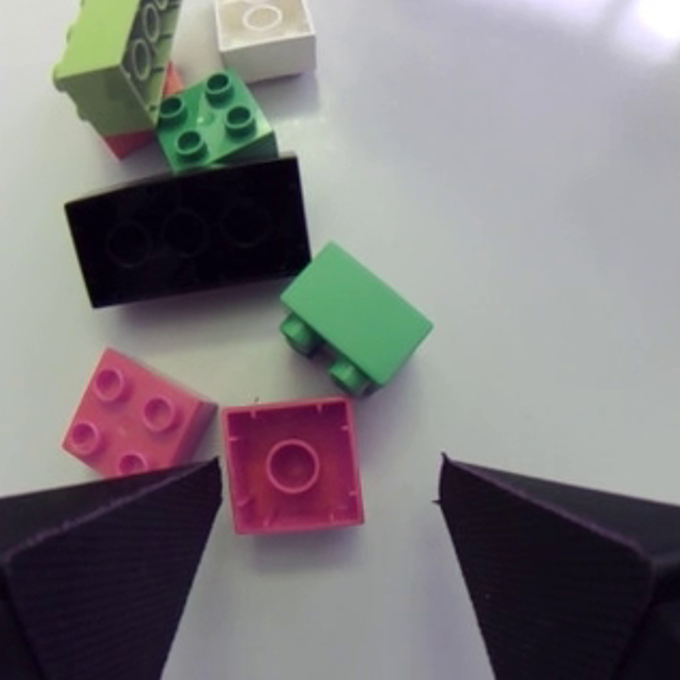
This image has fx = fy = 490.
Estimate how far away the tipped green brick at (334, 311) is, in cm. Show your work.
Actual span: about 3.1 cm
Endpoints: (295, 279), (400, 367)
Span in the image = sqrt((400 - 295)^2 + (367 - 279)^2) = 137 px
Depth = focal length * actual span / span in the image = 490 * 3.1 / 137 = 11.1 cm
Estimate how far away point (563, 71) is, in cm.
15.6
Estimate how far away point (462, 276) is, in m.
0.143
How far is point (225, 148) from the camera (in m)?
0.130
